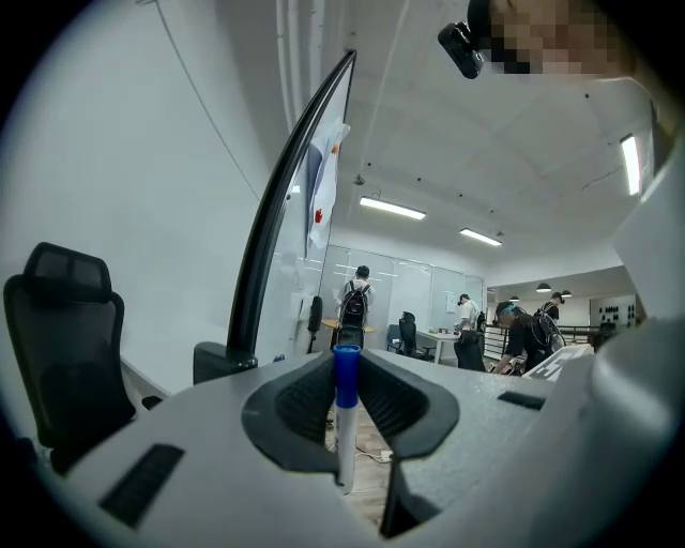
Prompt: distance camera the blue cap at [346, 377]
(Unit: meters) Roughly is fine.
Response: ~0.1 metres

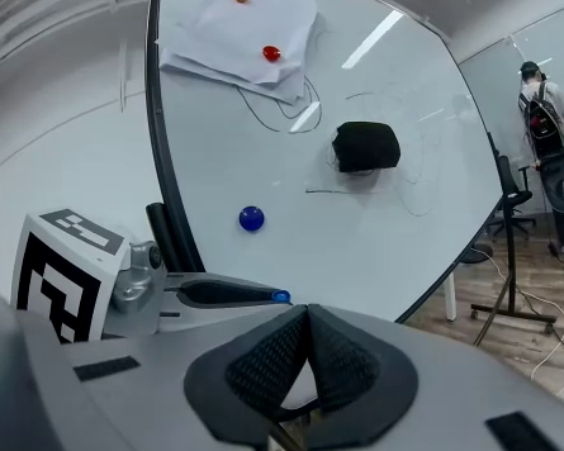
Prompt: distance camera pixel [336, 235]
(Unit: meters) Roughly is fine.
Response: ~0.3 metres

